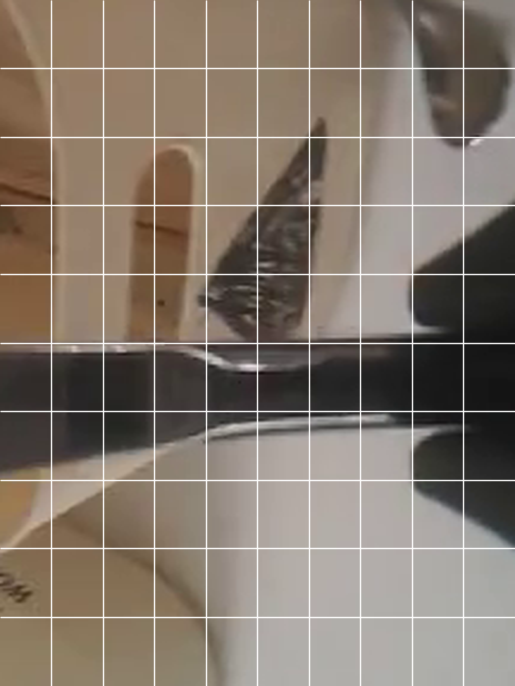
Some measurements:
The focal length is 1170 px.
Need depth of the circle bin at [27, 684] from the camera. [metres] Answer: 0.441
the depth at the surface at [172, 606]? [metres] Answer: 0.471
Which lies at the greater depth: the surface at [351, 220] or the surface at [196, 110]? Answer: surface at [351, 220]
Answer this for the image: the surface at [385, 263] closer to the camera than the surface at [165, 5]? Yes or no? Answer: No.
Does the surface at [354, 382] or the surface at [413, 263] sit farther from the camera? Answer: surface at [413, 263]
